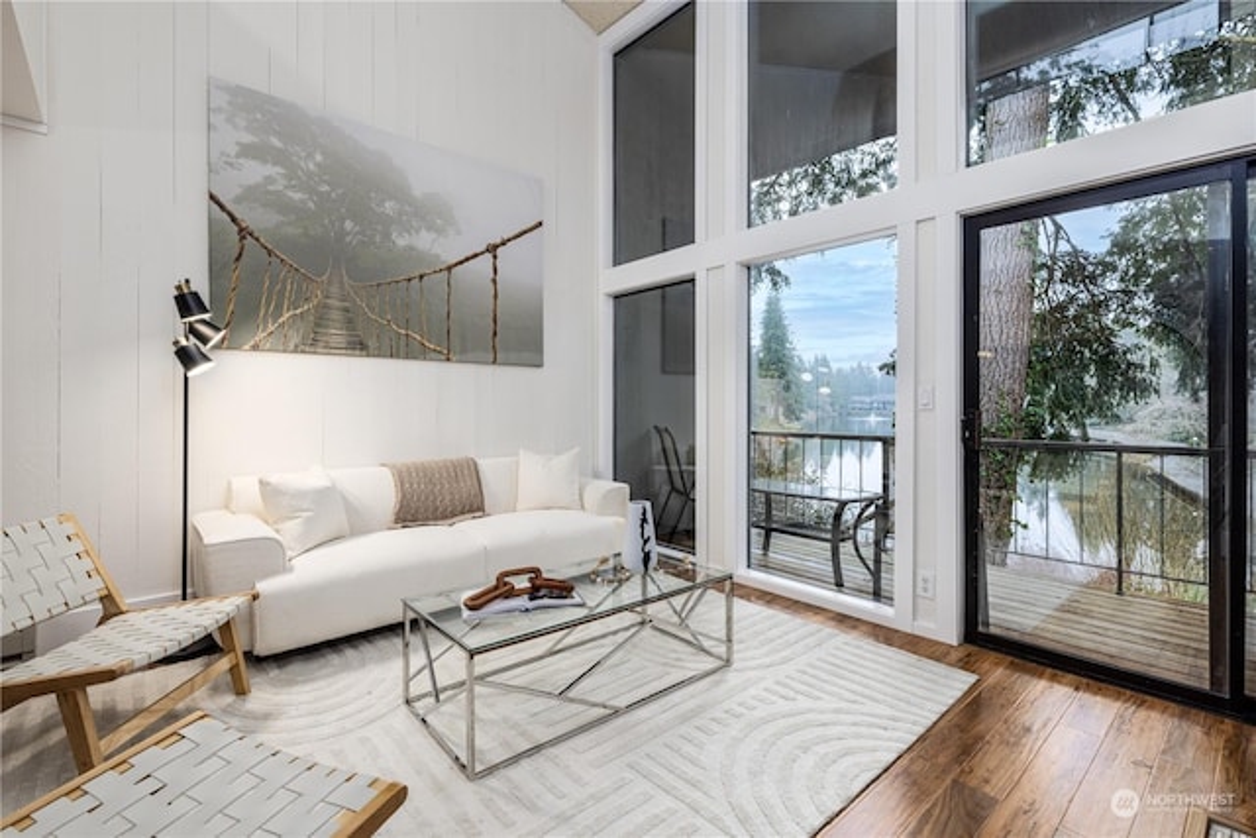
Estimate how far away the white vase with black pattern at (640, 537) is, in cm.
246.7
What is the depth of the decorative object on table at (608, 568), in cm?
250.2
